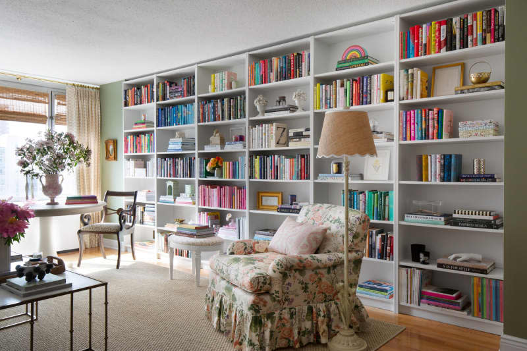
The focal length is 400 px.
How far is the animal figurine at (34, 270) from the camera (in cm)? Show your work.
Endpoints: (15, 273), (53, 267)
Real span ≈ 22.5 cm
Span in the image = sqrt((53 - 15)^2 + (273 - 267)^2) = 38 px
Distance = focal length * real span / span in the image = 400 * 22.5 / 38 = 236.8 cm
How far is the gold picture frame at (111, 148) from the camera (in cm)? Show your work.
Endpoints: (110, 138), (111, 161)
Real span ≈ 34.5 cm
Span in the image = sqrt((111 - 110)^2 + (161 - 138)^2) = 23 px
Distance = focal length * real span / span in the image = 400 * 34.5 / 23 = 600.0 cm
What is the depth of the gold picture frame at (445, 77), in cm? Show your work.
Endpoints: (447, 64), (447, 95)
Real span ≈ 26.0 cm
Span in the image = 95 - 64 = 31 px
Distance = focal length * real span / span in the image = 400 * 26.0 / 31 = 335.5 cm
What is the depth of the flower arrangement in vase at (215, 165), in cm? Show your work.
Endpoints: (216, 156), (216, 177)
Real span ≈ 25.0 cm
Span in the image = 177 - 156 = 21 px
Distance = focal length * real span / span in the image = 400 * 25.0 / 21 = 476.2 cm
